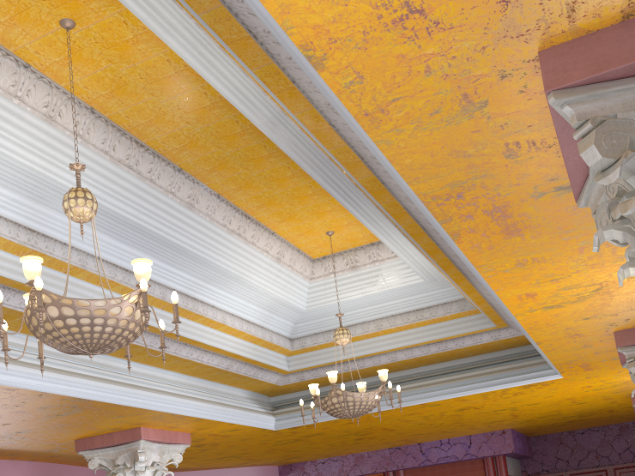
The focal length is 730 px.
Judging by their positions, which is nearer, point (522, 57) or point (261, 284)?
point (522, 57)

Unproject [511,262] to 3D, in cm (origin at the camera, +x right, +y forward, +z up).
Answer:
(121, 468, -15)

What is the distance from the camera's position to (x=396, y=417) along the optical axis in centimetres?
1034

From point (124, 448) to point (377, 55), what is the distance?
7.44m

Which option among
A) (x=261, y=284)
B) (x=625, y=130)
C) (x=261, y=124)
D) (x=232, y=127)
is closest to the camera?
(x=625, y=130)

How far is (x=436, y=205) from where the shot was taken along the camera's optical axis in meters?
3.78

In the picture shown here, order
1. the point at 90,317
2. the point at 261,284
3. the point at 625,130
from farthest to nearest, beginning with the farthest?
the point at 261,284
the point at 90,317
the point at 625,130

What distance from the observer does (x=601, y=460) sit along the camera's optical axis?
14.6 m

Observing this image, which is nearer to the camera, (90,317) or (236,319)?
(90,317)

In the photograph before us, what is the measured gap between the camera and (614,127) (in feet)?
8.68

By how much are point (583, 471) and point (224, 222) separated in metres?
10.8

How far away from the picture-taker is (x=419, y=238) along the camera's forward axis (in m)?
5.94

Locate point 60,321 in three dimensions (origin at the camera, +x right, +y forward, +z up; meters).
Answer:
(-1.37, 3.96, -0.44)

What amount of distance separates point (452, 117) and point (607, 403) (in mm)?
9928

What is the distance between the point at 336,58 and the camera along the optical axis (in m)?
2.64

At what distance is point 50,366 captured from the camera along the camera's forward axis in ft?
21.9

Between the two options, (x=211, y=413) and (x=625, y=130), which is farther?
(x=211, y=413)

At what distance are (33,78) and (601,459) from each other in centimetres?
1328

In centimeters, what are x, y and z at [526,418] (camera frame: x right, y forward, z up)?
(356, 1212, -299)

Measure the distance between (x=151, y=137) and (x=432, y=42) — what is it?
3961 millimetres

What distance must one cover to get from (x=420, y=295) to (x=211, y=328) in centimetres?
256

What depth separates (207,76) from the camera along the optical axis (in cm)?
474

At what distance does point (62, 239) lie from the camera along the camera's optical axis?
6.16m
